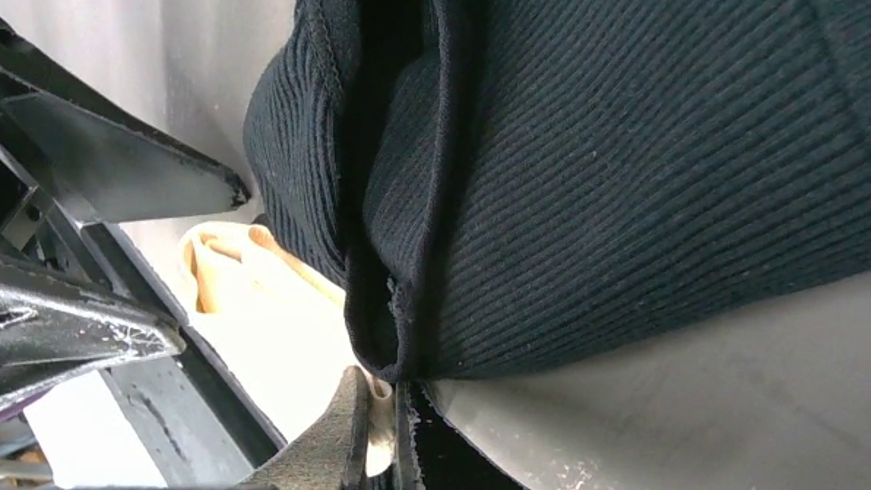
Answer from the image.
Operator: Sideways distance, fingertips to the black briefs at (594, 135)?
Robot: right: 3.2 centimeters
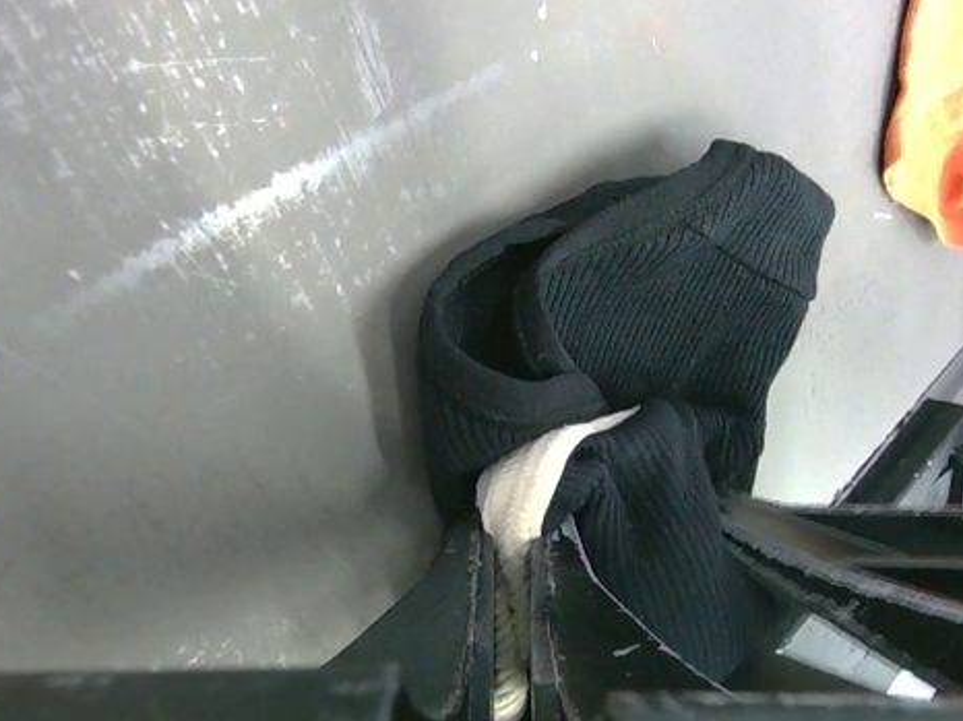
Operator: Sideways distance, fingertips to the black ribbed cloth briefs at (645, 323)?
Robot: right: 2.5 centimeters
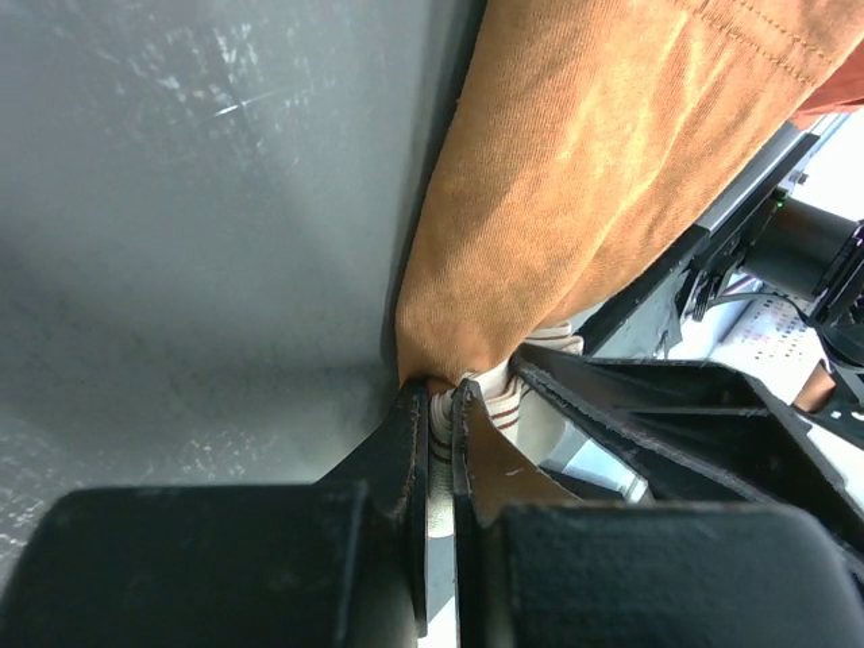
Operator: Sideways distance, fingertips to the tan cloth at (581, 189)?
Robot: right: 2.9 centimeters
